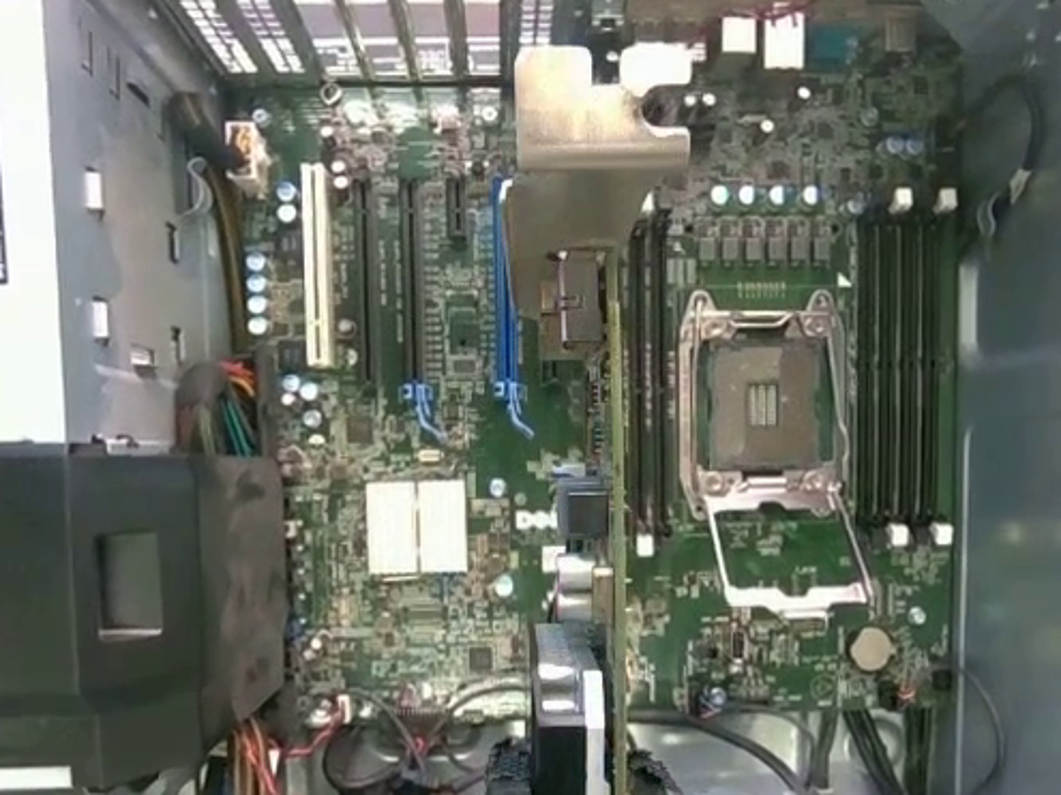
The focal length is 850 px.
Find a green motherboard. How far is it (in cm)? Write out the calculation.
Position in the image: (804, 202)
Edge pixels: (266, 389), (951, 364)
Size in the image = √((951 − 266)² + (389 − 364)²) = 685 px
True size ≈ 30.9 cm
Depth = focal length × true size / size in the image = 850 × 30.9 / 685 = 38.3 cm
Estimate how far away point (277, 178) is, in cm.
36.8
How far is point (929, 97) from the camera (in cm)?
37.7
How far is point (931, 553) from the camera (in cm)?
39.1
